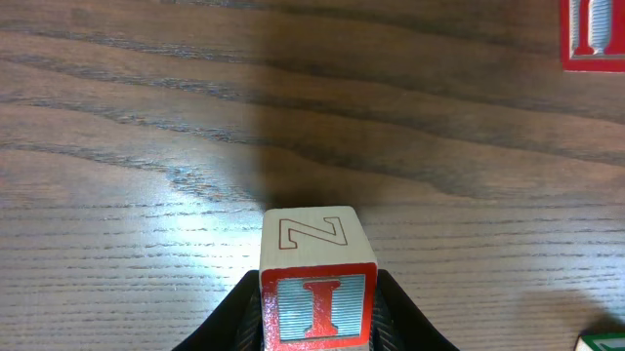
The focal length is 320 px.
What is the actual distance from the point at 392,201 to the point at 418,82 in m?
0.042

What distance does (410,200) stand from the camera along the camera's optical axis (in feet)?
0.383

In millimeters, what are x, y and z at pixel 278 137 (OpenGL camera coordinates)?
(-12, 13, -106)

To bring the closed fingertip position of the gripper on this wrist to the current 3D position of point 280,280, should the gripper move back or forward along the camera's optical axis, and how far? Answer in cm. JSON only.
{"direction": "back", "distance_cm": 1.7}

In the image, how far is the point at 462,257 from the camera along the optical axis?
0.127 meters

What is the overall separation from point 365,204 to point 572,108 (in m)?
0.080

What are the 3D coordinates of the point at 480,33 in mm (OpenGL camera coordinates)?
(53, 45, -100)

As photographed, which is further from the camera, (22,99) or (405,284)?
(405,284)

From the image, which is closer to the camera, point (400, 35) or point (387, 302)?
point (387, 302)

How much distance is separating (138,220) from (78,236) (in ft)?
0.074

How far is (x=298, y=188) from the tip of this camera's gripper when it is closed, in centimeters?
3.4

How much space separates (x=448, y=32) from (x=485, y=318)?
120mm

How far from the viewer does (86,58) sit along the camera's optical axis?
9.4 cm

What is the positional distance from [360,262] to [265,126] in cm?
5.3

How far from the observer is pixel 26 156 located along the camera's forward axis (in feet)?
0.334

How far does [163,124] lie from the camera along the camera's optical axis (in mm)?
102

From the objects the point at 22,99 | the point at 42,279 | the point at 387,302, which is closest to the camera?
the point at 387,302

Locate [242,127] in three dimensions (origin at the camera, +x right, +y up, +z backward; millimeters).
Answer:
(-24, 16, -104)

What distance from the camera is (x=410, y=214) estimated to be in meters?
0.119

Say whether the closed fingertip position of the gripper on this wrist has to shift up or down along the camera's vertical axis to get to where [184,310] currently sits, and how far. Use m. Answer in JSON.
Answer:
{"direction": "down", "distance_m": 0.020}

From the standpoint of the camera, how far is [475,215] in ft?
0.397

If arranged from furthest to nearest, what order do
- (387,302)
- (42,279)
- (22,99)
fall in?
1. (42,279)
2. (22,99)
3. (387,302)

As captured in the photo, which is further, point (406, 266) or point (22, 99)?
point (406, 266)

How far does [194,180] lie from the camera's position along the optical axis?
0.356ft

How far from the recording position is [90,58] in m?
0.094

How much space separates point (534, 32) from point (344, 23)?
0.202 feet

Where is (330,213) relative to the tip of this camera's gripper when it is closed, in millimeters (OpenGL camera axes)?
(6, 22, -8)
